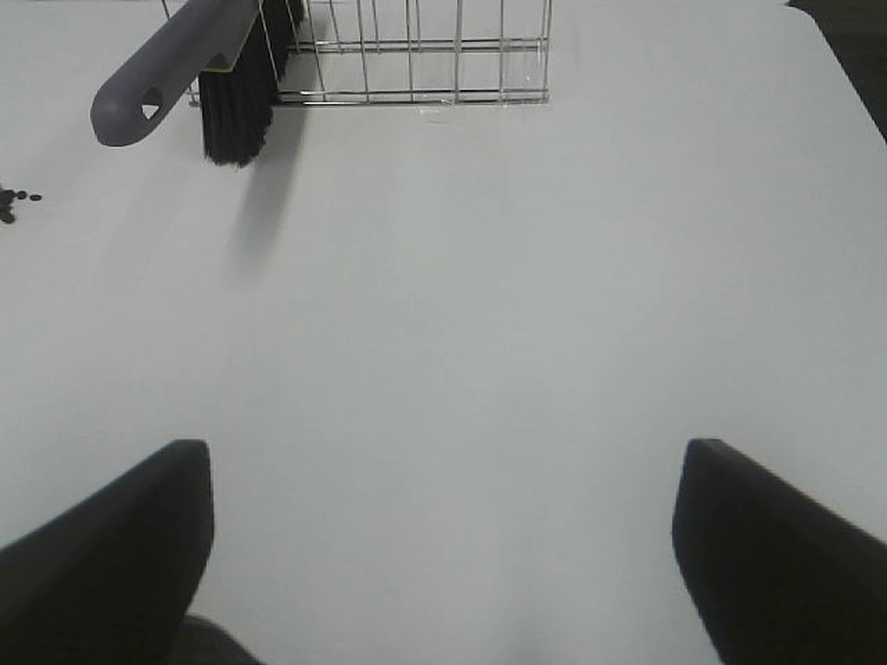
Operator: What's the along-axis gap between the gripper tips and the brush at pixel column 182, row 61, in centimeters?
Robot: 33.6 cm.
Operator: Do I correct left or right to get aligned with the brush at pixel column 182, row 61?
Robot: Left.
